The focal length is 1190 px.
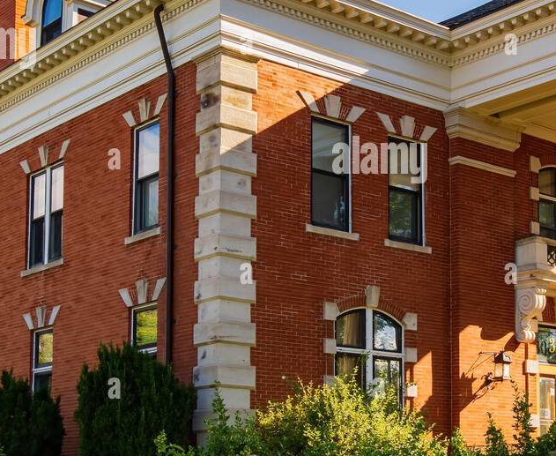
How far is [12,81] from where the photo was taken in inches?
1151

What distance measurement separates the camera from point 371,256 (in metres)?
24.1

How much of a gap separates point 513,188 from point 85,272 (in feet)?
31.6

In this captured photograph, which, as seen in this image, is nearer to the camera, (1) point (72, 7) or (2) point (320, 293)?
(2) point (320, 293)

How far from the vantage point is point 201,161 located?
22.3 meters

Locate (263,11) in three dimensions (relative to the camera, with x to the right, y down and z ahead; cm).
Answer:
(-29, -415, 2291)

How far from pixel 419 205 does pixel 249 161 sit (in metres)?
4.72

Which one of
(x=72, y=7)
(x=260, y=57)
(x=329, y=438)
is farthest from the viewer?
(x=72, y=7)

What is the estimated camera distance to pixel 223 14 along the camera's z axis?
22.3 m

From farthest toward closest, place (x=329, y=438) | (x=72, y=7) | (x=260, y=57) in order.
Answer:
(x=72, y=7), (x=260, y=57), (x=329, y=438)

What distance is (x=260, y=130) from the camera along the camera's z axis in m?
22.7

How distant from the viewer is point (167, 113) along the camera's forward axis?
2363cm

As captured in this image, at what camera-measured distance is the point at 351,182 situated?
24135 millimetres

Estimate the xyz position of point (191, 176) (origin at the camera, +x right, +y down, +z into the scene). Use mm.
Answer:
(-1631, -973, 22893)

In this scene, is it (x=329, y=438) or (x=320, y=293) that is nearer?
(x=329, y=438)

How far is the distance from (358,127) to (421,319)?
165 inches

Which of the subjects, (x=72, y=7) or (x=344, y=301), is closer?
(x=344, y=301)

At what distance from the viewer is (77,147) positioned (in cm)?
2716

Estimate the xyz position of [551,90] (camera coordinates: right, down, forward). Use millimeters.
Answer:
(5699, -2873, 24563)

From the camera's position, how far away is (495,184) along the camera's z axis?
26310 millimetres

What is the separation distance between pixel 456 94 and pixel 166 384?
9416mm

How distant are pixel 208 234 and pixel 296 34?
447 centimetres

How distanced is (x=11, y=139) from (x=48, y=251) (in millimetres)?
3618
